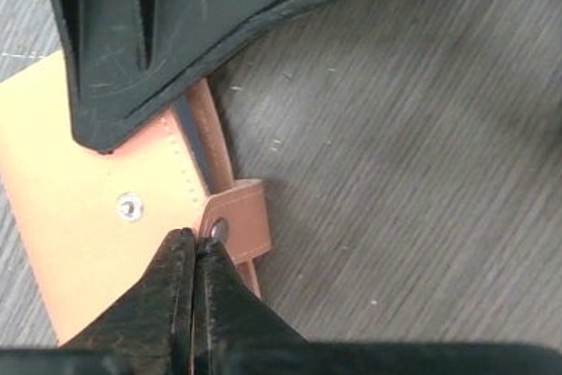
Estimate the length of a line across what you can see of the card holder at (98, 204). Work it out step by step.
Real size ≈ 7.4 cm
Edge pixels: (17, 222), (226, 148)
Size in the image = √((226 - 17)² + (222 - 148)²) = 222 px
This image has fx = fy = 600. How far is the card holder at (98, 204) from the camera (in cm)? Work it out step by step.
Depth = focal length × real size / size in the image = 600 × 7.4 / 222 = 20.0 cm
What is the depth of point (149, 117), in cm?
16.2
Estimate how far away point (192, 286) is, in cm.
11.1
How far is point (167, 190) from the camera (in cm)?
17.4
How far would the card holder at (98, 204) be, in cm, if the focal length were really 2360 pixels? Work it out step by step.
Depth = focal length × real size / size in the image = 2360 × 7.4 / 222 = 78.7 cm
